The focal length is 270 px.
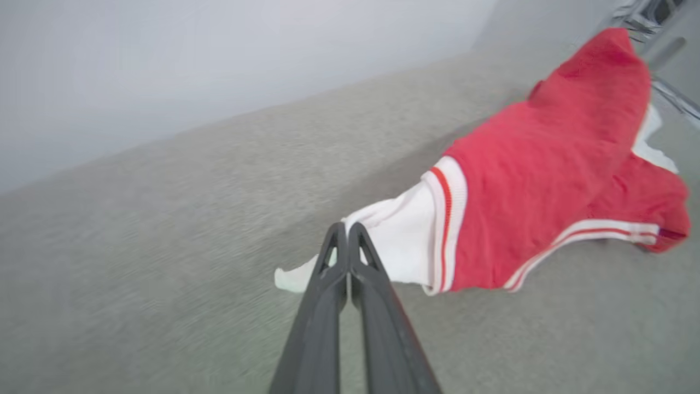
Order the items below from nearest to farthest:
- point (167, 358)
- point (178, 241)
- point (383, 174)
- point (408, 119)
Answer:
point (167, 358) → point (178, 241) → point (383, 174) → point (408, 119)

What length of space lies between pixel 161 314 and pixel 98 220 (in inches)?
4.03

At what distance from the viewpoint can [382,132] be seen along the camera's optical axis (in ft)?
0.933

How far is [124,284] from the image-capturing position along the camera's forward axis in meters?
0.182

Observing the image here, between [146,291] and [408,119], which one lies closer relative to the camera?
[146,291]

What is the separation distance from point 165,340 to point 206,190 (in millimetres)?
115

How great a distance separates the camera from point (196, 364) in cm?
16.1

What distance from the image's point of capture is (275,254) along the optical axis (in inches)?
7.92

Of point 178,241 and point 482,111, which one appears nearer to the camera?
point 178,241

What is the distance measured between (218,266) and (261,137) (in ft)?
0.433

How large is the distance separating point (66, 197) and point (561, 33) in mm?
970

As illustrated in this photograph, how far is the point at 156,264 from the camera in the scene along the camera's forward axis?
19.1 cm

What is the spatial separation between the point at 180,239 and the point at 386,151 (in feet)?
0.633

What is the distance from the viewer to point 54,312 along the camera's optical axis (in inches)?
6.66

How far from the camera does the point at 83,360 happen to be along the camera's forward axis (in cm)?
15.6

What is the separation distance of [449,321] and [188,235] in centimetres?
20.2

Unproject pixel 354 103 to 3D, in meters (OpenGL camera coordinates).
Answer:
(0.007, 0.100, -0.311)

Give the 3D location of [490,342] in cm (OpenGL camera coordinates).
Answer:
(9.7, -10.5, -18.1)

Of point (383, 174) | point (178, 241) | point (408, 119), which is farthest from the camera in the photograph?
point (408, 119)

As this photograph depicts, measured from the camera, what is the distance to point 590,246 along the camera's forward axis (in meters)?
0.229

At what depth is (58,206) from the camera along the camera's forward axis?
0.215 metres

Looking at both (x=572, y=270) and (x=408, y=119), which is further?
(x=408, y=119)

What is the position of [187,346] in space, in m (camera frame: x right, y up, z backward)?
(-0.101, -0.099, -0.165)
